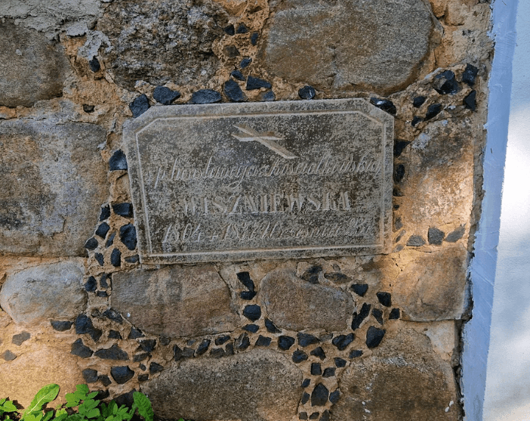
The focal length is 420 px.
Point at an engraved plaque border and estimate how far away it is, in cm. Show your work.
Location: (245, 112)
Endpoints: (130, 182), (392, 171)
Size in pixels = √((392 − 130)² + (182 − 171)²) = 262 px
True size ≈ 55.7 cm
Distance from the camera = focal length × true size / size in pixels = 420 × 55.7 / 262 = 89.3 cm
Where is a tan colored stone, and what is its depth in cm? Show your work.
Location: (174, 301)
Endpoints: (112, 292), (236, 313)
Size in pixels = √((236 − 112)² + (313 − 292)²) = 126 px
True size ≈ 28.3 cm
Distance from the camera = focal length × true size / size in pixels = 420 × 28.3 / 126 = 94.3 cm
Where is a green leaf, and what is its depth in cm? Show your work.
Location: (42, 398)
Endpoints: (22, 416), (58, 385)
Size in pixels = √((58 − 22)² + (416 − 385)²) = 48 px
True size ≈ 10.6 cm
Distance from the camera = focal length × true size / size in pixels = 420 × 10.6 / 48 = 92.8 cm
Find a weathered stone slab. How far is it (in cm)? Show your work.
Location: (262, 181)
Endpoints: (133, 185), (391, 176)
Size in pixels = √((391 − 133)² + (185 − 176)²) = 258 px
True size ≈ 55.4 cm
Distance from the camera = focal length × true size / size in pixels = 420 × 55.4 / 258 = 90.2 cm
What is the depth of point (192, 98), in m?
0.888
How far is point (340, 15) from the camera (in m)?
0.863
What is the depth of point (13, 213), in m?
0.915
